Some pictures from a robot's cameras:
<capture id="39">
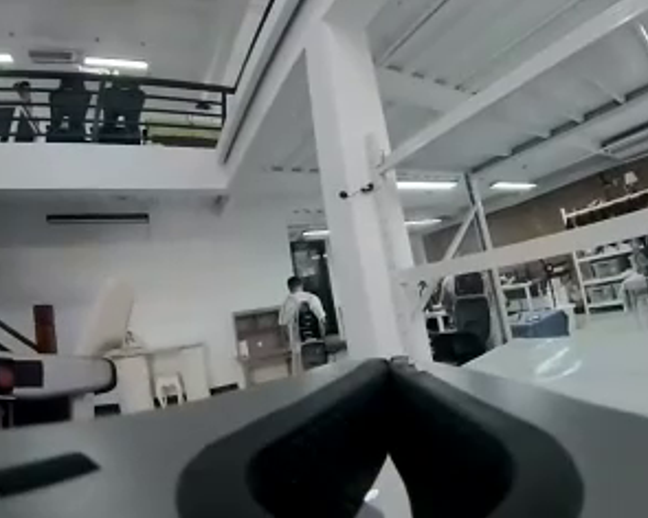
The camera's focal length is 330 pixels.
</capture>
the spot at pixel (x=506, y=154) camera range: 1.28 metres
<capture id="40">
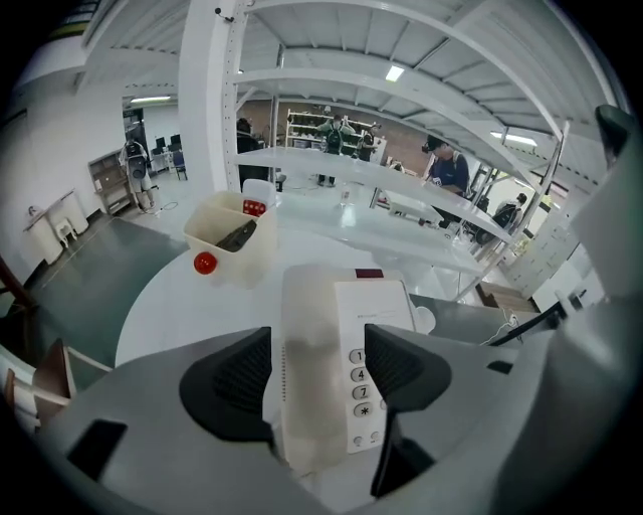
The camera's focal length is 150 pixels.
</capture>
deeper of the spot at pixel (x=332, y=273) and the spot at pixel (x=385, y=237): the spot at pixel (x=385, y=237)
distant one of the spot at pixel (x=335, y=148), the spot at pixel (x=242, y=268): the spot at pixel (x=335, y=148)
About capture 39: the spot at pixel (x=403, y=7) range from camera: 1.54 metres
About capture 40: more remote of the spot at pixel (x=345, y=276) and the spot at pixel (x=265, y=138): the spot at pixel (x=265, y=138)
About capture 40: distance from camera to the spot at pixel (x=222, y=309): 0.19 metres
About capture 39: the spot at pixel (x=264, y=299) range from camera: 4.87 metres
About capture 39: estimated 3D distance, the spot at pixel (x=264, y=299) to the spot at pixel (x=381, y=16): 4.00 metres
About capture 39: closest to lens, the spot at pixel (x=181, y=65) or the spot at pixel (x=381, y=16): the spot at pixel (x=381, y=16)
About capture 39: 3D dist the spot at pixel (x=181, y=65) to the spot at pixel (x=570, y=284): 8.78 metres
